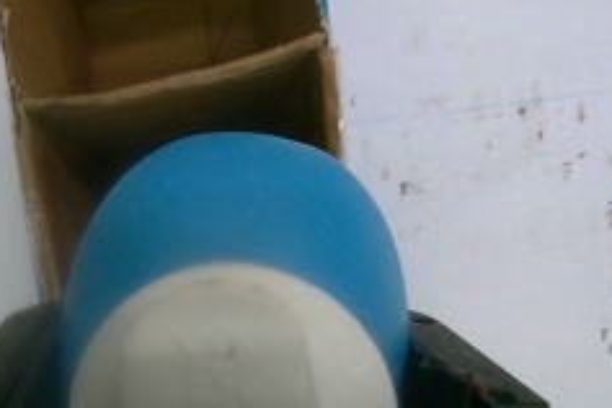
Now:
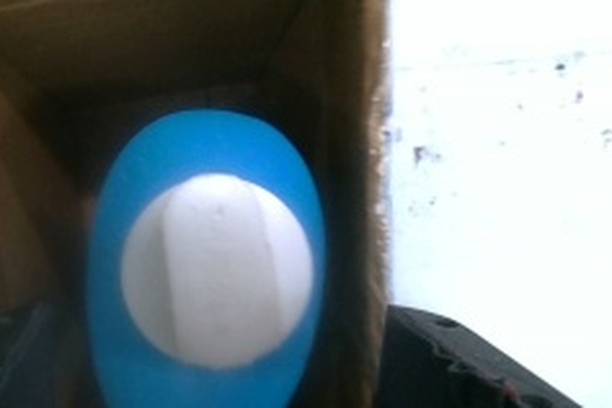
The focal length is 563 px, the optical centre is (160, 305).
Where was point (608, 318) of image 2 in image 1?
[579, 324]
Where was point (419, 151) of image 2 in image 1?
[404, 185]
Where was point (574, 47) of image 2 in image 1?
[532, 94]
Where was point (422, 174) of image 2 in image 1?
[407, 205]
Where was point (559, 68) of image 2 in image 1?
[521, 112]
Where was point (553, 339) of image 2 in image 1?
[532, 343]
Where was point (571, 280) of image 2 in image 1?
[544, 291]
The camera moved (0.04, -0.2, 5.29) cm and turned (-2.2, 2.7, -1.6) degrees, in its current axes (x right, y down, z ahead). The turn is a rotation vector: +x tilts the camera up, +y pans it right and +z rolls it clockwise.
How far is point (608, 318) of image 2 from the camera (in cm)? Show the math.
In image 1: (579, 324)
Lens distortion: small
Without the rotation = (579, 324) rotated by (2.2, -2.7, 1.6) degrees = (538, 313)
Shift in x = 538 − 608 = -70 px
Pixels from centre = 538 − 160 = 378 px
Depth = (focal length × move right − pixels from centre × move ahead) ÷ shift = (563 × 0.04 − 378 × 5.29) ÷ (-70) = (22.52 − 1999.62) ÷ (-70) = -1977.1 ÷ (-70) = 28.2 cm
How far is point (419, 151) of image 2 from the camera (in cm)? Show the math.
In image 1: (404, 185)
Lens distortion: small
Without the rotation = (404, 185) rotated by (2.2, -2.7, 1.6) degrees = (379, 171)
Shift in x = 379 − 419 = -40 px
Pixels from centre = 379 − 160 = 219 px
Depth = (focal length × move right − pixels from centre × move ahead) ÷ shift = (563 × 0.04 − 219 × 5.29) ÷ (-40) = (22.52 − 1158.51) ÷ (-40) = -1135.99 ÷ (-40) = 28.4 cm
